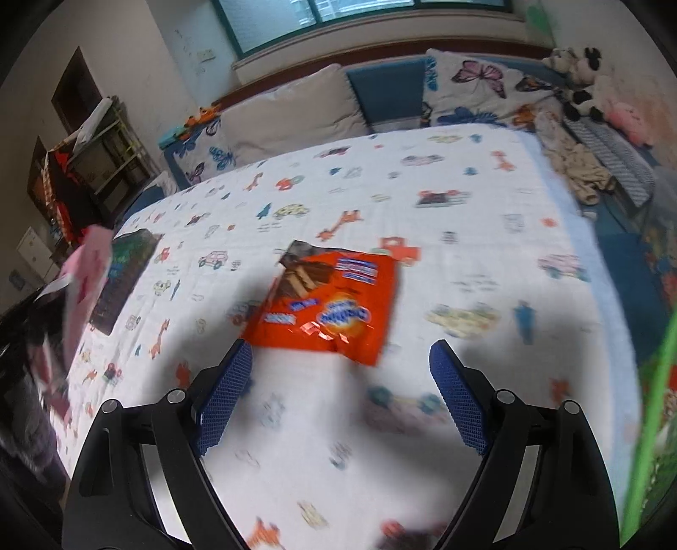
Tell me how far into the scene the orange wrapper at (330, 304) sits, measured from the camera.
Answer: 0.175 meters
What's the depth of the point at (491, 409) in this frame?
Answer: 0.067 meters
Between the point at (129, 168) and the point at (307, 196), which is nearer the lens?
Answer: the point at (307, 196)
